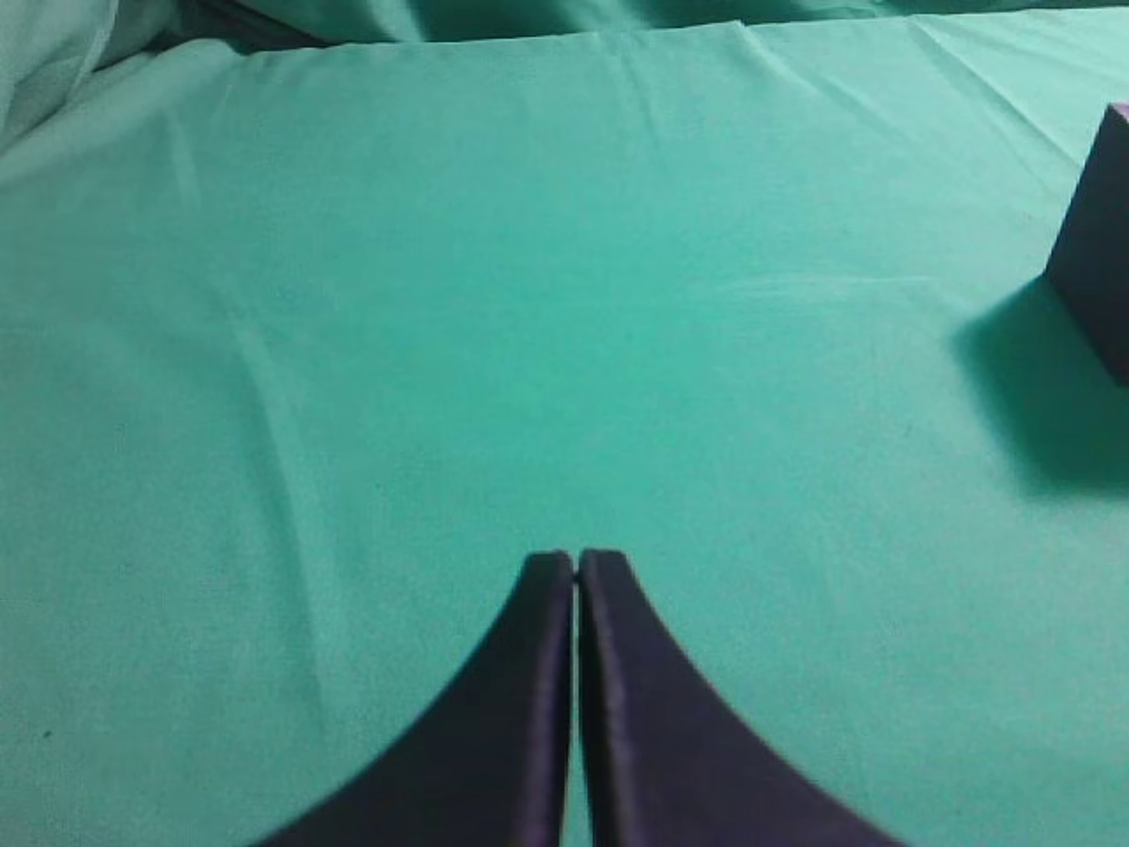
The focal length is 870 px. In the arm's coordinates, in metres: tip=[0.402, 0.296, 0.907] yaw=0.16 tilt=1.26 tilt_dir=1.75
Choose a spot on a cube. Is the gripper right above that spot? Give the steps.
Cube: at (1098, 247)
Where the gripper would land: below the image
Gap right in the image ~ 0.202 m
Gap up in the image ~ 0.234 m
Image right, in the arm's axes = (cos(yaw), sin(yaw)) = (cos(0.16), sin(0.16)) = (0.987, 0.159)
Image up, in the arm's axes = (-sin(yaw), cos(yaw)) = (-0.159, 0.987)
Move = gap right * image right + gap up * image up = 0.202 * (0.987, 0.159) + 0.234 * (-0.159, 0.987) = (0.162, 0.263) m
Target = tip + move = (0.402, 0.296) + (0.162, 0.263) = (0.564, 0.559) m
Length of the move = sqrt(0.162**2 + 0.263**2) = 0.309 m
Lined up (within 0.02 m)? 0.309 >= 0.02, so no
